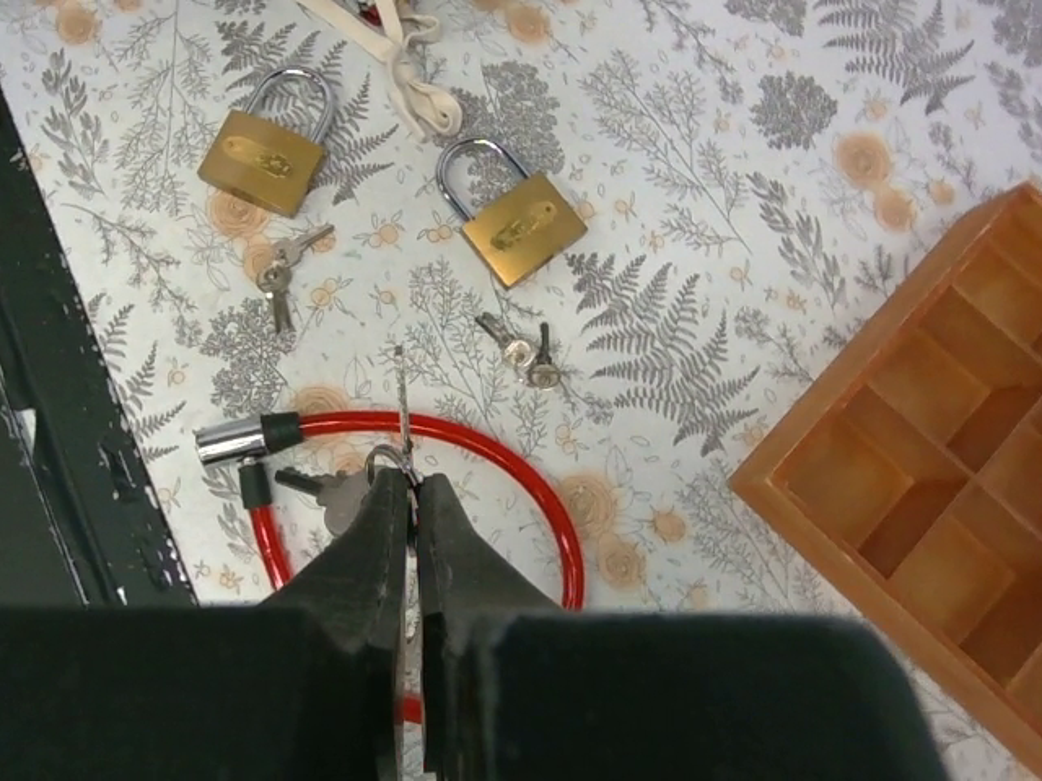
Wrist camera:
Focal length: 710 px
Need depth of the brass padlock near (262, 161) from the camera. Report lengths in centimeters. 44.6 cm
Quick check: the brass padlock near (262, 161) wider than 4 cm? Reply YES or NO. YES
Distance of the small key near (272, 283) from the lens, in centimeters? 44.8 cm
